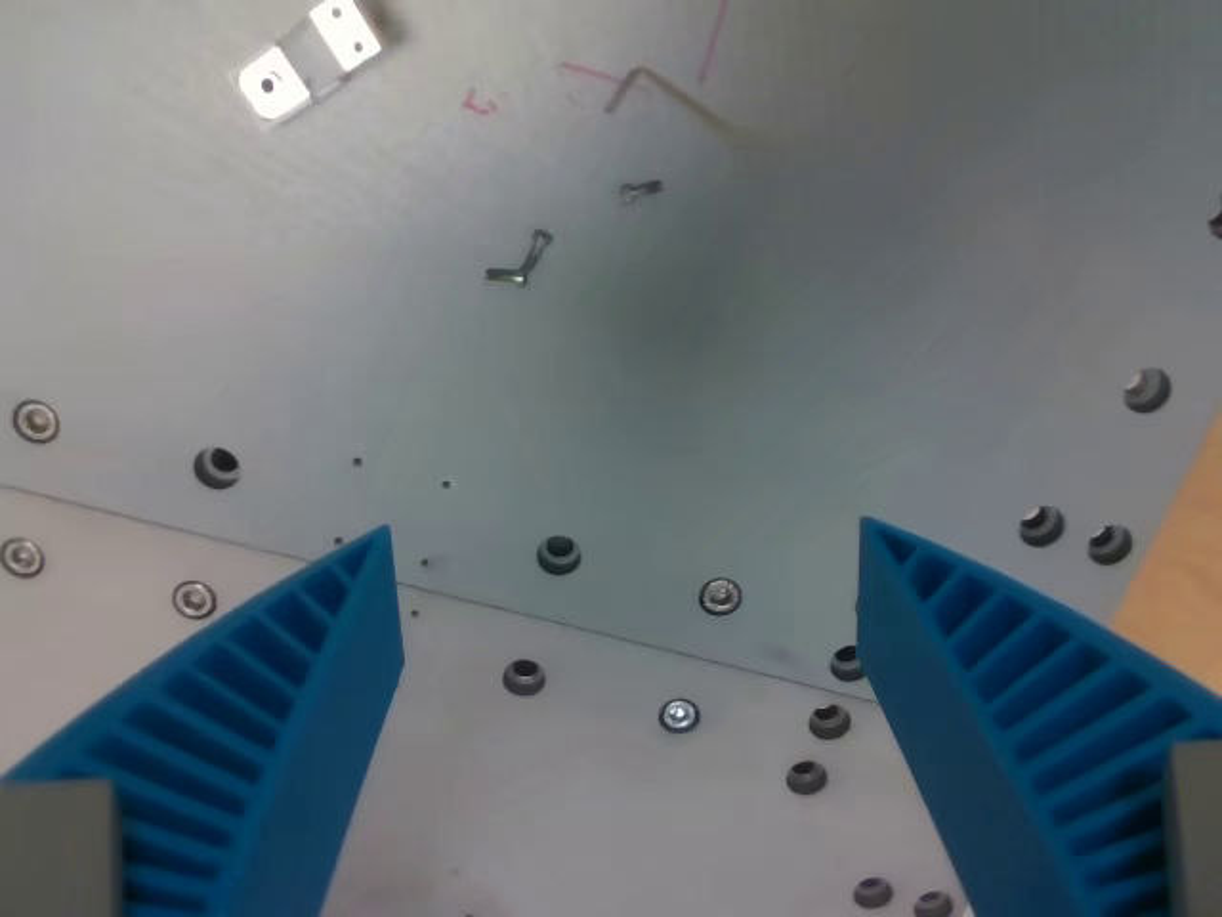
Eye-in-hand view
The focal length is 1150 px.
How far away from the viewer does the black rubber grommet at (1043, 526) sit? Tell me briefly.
About 18.7 inches from the camera.
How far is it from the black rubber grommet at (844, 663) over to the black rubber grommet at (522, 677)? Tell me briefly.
approx 5.4 inches
